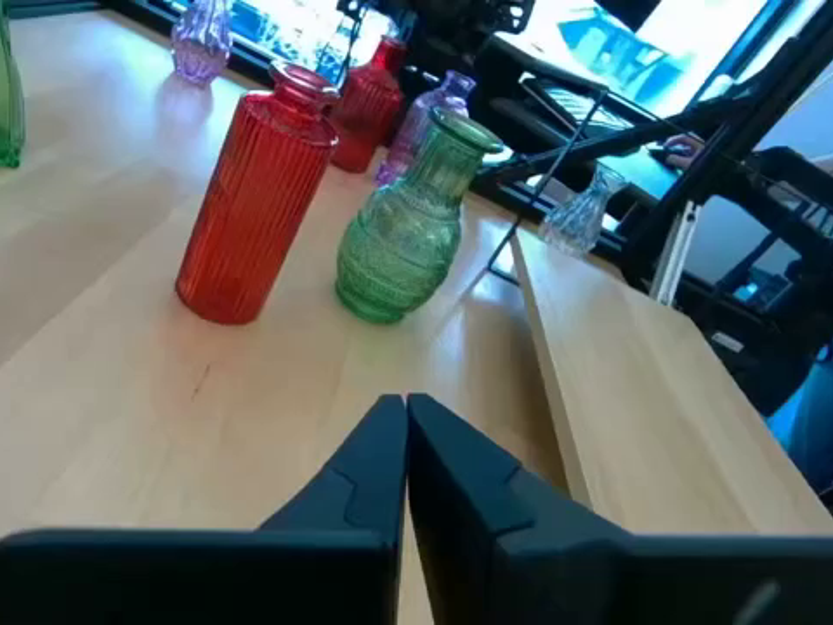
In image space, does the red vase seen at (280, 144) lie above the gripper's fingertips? yes
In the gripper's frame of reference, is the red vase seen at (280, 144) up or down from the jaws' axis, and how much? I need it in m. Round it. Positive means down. -0.04
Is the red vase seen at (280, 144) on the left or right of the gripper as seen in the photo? left
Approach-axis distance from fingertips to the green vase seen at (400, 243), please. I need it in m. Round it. 0.24
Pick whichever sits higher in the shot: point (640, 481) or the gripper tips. the gripper tips
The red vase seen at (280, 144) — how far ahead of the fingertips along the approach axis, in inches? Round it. 7
